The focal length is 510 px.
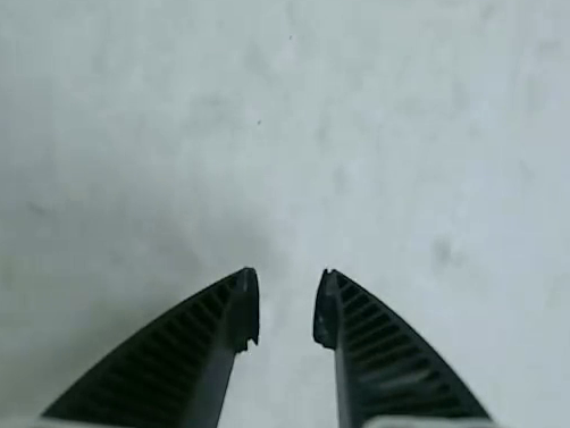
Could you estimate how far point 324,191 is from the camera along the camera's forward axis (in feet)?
0.560

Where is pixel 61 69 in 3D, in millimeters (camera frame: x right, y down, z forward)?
(-64, -41, 146)

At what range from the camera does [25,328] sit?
5.64 inches

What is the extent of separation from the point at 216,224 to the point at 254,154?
0.99 inches

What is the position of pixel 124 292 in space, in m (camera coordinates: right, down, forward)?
(-0.047, 0.023, 0.151)

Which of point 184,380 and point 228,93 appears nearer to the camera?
point 184,380

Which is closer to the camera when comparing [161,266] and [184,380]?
[184,380]

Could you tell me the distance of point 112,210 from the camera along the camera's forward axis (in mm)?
150

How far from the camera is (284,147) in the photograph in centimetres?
16.6

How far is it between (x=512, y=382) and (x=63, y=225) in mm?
178

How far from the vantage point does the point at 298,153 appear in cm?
16.7

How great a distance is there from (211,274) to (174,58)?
0.220ft

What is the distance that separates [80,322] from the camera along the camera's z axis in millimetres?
147

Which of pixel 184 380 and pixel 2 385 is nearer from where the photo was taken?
pixel 184 380

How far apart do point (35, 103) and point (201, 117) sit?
0.046 metres

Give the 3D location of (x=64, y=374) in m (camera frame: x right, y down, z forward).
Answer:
(-0.062, 0.045, 0.146)

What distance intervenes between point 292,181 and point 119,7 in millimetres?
74

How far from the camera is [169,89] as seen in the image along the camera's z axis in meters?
0.154

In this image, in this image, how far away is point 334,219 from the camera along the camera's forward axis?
172 millimetres

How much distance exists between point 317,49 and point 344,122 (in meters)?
0.026

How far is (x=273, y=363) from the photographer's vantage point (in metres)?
0.167
